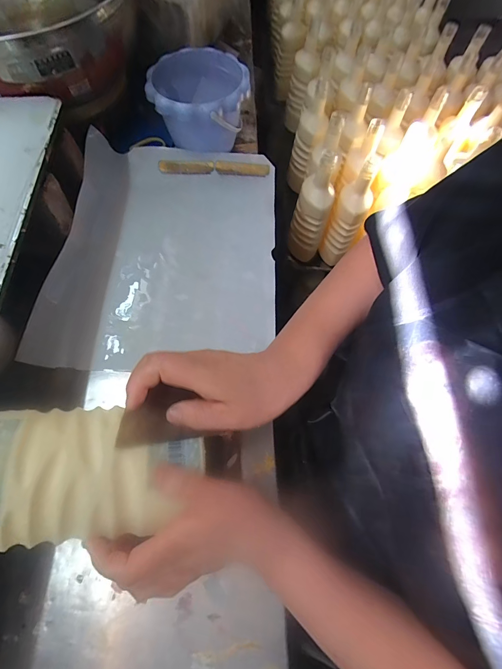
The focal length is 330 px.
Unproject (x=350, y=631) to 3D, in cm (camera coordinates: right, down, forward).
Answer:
(7.5, 22.4, 24.5)

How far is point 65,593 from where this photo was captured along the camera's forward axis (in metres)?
0.34

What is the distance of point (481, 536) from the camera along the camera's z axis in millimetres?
187

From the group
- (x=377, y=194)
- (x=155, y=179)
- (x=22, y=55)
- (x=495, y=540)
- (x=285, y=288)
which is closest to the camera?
(x=495, y=540)

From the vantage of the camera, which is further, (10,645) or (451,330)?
(10,645)

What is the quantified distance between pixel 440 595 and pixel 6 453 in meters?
0.32

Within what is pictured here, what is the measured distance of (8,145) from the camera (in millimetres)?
396

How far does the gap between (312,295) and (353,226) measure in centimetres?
38.8

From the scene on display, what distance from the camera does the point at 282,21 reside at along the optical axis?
3.352ft

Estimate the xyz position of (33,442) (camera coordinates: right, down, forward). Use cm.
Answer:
(-16.5, 8.2, 24.7)

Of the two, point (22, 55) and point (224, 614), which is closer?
point (224, 614)

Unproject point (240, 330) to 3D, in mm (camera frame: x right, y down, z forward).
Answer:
(-15, -6, 456)

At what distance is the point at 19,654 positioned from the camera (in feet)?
1.05

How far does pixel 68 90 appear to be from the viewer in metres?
0.44

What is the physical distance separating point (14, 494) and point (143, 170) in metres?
0.50

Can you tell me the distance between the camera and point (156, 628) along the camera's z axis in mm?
322

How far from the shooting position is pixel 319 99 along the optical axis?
71.6 cm

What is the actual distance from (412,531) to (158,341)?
0.34m

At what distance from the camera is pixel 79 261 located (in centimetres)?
51.1

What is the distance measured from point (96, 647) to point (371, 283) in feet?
1.48

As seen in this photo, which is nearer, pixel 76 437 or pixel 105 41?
pixel 76 437

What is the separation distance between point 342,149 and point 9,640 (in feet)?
3.26

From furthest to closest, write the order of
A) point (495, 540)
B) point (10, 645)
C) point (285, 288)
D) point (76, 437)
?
point (285, 288)
point (10, 645)
point (76, 437)
point (495, 540)
